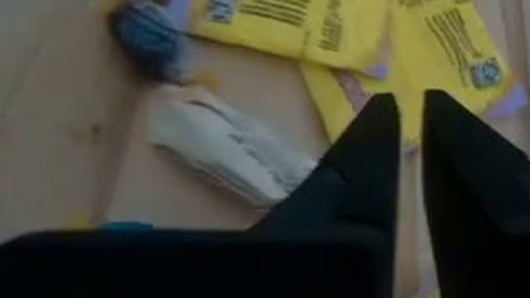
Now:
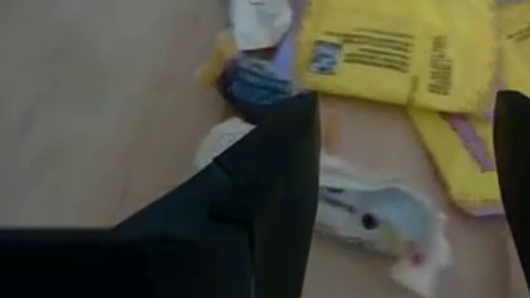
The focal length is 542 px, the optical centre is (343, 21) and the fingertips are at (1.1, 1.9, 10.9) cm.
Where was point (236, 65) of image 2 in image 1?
[130, 7]
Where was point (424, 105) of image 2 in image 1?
[314, 60]
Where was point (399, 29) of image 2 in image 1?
out of view
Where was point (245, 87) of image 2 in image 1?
[133, 28]
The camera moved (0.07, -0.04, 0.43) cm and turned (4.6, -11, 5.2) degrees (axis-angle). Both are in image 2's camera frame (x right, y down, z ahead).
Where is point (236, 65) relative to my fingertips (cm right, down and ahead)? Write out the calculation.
Same point in image 1: (130, 7)
Lens distortion: small
With the camera's turn undone = (130, 7) rotated by (-4.6, 11, -5.2) degrees = (244, 64)
Parallax in x = 244 - 236 = 8 px, too small to triangulate
Depth ~ 17.0 cm
Right of the camera = (x - centre x) * depth / focal length = (236 - 343) * 17.0 / 542 = -3.4 cm
Down from the camera = (y - centre y) * depth / focal length = (65 - 21) * 17.0 / 542 = 1.4 cm
From the fingertips = (right, down, depth) - fingertips = (-3.4, 1.4, 17.0) - (1.1, 1.9, 10.9) = (-4.5, -0.5, 6.1) cm
Between the fingers? no
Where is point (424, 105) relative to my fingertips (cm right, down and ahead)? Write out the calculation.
Same point in image 1: (314, 60)
Lens distortion: small
With the camera's turn undone = (314, 60) rotated by (-4.6, 11, -5.2) degrees = (424, 102)
Parallax in y = 102 - 105 = -3 px, too small to triangulate
Depth ~ 17.6 cm
Right of the camera = (x - centre x) * depth / focal length = (424 - 343) * 17.6 / 542 = 2.6 cm
Down from the camera = (y - centre y) * depth / focal length = (105 - 21) * 17.6 / 542 = 2.7 cm
From the fingertips = (right, down, depth) - fingertips = (2.6, 2.7, 17.6) - (1.1, 1.9, 10.9) = (1.5, 0.8, 6.7) cm
Between the fingers? no
